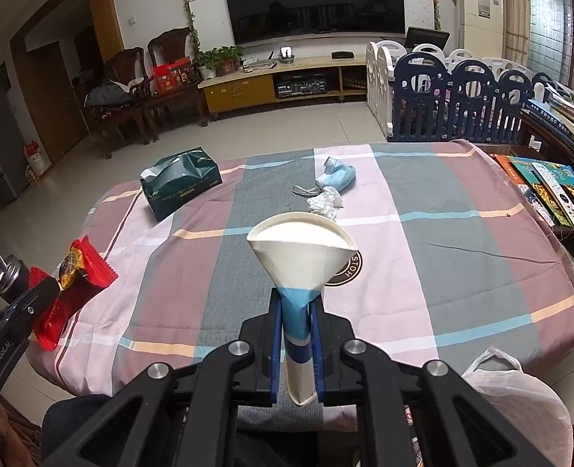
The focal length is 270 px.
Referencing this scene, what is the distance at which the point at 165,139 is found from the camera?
225.0 cm

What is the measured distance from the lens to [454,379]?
0.05m

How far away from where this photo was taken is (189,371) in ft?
0.23

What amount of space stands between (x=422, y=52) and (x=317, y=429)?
1.70m

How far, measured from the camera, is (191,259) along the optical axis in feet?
1.33

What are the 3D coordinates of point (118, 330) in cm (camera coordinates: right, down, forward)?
(-24.8, 14.3, 31.7)

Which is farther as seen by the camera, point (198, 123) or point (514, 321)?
point (198, 123)

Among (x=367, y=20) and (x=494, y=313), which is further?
(x=367, y=20)

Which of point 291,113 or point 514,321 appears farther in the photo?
point 291,113

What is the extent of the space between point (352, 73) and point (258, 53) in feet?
3.14

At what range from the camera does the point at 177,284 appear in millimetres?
373

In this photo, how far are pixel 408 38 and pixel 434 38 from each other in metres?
0.29

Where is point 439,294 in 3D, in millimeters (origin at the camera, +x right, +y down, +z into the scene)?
(193, 79, 295)

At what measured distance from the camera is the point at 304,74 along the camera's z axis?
202.6cm

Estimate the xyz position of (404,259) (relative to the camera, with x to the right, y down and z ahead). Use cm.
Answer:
(16.2, 3.7, 34.3)

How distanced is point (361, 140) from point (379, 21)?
4.989 ft

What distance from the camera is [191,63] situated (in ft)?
6.59

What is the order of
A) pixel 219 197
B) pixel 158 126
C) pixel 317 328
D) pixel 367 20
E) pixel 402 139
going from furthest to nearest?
pixel 158 126 → pixel 367 20 → pixel 402 139 → pixel 219 197 → pixel 317 328

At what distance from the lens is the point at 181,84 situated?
2.03 meters

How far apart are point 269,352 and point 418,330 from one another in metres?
0.26

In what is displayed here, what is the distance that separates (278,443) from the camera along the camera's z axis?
25.0cm

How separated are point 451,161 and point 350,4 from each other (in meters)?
2.36

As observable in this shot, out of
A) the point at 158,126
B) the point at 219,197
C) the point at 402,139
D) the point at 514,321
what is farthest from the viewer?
the point at 158,126
